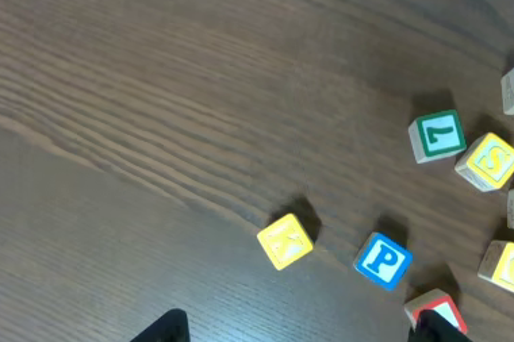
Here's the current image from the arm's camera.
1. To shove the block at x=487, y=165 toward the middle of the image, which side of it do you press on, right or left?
right
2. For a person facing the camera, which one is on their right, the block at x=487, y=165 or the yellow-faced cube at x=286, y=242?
the yellow-faced cube
